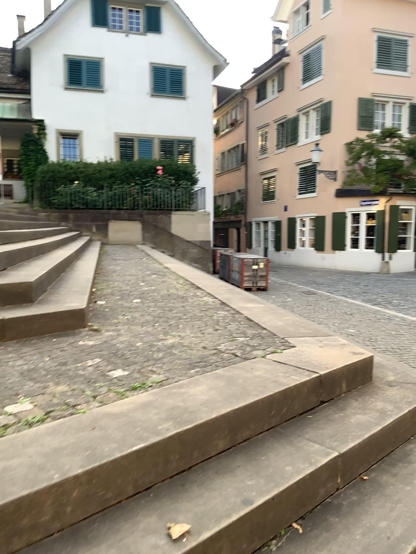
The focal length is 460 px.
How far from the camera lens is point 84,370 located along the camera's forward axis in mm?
2145

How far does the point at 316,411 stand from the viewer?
2.06 meters

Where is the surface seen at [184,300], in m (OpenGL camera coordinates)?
(-0.19, -0.25, -3.88)

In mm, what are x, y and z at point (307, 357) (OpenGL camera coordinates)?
(507, -435, -2342)

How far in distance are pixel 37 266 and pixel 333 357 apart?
7.16 feet

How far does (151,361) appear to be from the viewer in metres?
2.30

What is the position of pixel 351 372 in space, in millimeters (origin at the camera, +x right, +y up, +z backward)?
(713, -503, -2301)

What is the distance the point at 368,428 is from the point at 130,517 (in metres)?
1.03

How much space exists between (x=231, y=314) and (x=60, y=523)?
2240mm

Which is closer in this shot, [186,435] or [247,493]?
[247,493]

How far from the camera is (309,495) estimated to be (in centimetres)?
158

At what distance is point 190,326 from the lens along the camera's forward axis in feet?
9.76

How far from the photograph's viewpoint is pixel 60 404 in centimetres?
172

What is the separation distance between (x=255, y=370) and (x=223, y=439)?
0.48 m

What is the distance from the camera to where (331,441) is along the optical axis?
5.76 ft

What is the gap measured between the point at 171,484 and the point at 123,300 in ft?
8.03

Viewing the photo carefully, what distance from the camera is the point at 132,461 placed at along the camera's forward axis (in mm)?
1412

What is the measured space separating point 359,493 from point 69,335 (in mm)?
1761

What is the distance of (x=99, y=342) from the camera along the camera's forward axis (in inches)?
103
